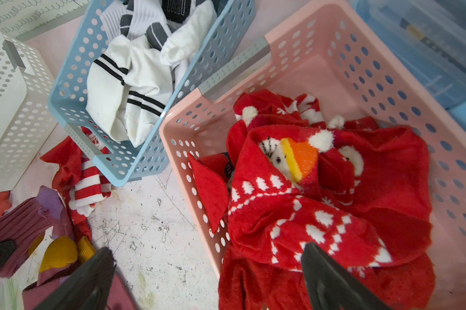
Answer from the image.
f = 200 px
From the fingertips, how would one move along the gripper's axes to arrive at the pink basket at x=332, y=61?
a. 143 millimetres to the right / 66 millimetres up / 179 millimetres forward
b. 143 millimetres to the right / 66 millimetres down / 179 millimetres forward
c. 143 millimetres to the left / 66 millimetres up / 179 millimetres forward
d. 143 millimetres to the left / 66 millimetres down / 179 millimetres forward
a.
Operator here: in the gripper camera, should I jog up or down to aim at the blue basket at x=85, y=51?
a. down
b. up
b.
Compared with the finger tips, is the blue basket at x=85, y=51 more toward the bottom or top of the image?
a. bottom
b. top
b.
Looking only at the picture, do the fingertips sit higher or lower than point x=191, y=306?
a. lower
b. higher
b.
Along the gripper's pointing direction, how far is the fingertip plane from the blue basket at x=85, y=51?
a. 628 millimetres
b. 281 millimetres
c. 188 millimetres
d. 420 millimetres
b.
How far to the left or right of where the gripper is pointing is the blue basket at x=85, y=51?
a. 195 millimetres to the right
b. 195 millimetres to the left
b.
